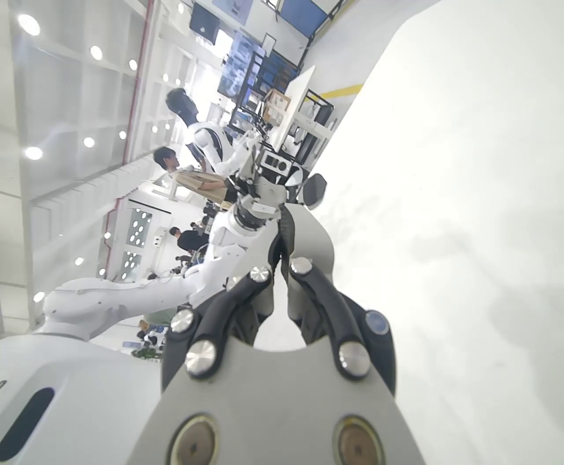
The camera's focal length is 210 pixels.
- I'm checking: the spot at pixel (261, 46) further than 2 metres from the camera?
(A) No
(B) Yes
- (B) Yes
- I'm checking: the spot at pixel (414, 231) further than 0.57 metres from the camera?
(A) Yes
(B) No
- (B) No
- I'm checking: the spot at pixel (492, 140) further than 0.1 metres from the camera?
(A) Yes
(B) No
- (A) Yes
- I'm checking: the spot at pixel (171, 209) further than 3 metres from the camera?
(A) Yes
(B) No
- (A) Yes
